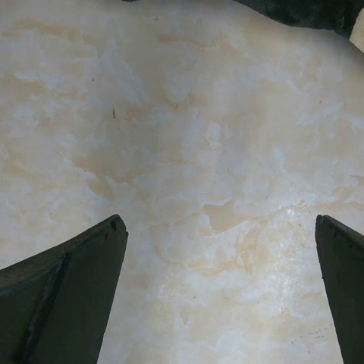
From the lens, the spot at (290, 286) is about 12.4 in away.
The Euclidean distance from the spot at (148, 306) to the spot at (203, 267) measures 2.4 in.
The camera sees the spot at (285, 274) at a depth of 12.3 in.
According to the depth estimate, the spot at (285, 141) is 12.0 in from the camera.
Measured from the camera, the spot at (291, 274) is 12.3 in away.
